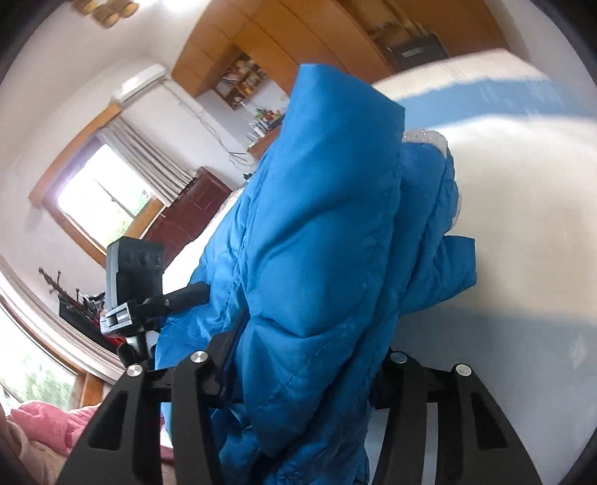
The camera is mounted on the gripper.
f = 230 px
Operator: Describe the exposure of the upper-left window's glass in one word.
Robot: Overexposed
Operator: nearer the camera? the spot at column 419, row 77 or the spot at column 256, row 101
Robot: The spot at column 419, row 77
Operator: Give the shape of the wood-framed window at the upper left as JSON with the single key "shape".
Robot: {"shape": "rectangular"}
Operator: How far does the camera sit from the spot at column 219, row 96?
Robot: Approx. 2.60 meters
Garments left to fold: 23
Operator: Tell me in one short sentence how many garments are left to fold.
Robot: There are 23 garments left to fold.
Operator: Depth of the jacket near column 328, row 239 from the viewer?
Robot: Approx. 0.07 meters
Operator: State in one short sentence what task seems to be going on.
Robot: A gripper seems to be handling or folding a puffy blue garment over a bed.
